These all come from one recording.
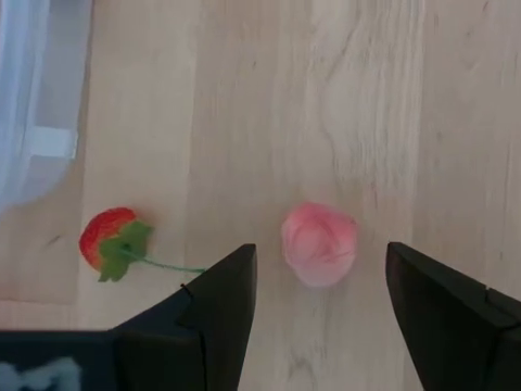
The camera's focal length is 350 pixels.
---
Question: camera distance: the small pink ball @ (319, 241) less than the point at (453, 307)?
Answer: no

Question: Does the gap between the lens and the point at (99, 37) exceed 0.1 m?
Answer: yes

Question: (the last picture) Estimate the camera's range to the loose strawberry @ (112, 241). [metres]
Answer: 0.137 m

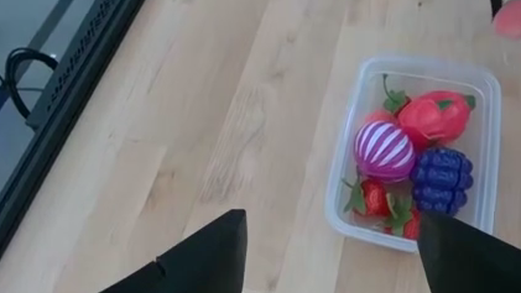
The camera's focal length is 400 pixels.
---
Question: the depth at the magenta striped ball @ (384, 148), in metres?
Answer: 0.315 m

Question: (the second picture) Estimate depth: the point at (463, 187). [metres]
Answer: 0.302 m

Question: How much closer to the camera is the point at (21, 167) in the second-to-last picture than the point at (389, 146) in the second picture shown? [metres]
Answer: 0.206 m

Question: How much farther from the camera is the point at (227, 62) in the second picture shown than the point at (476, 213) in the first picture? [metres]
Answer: 0.319 m

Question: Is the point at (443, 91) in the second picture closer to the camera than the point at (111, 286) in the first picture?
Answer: no

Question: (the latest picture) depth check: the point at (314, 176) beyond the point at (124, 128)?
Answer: no

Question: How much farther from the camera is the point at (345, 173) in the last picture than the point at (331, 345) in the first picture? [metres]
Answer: 0.178 m

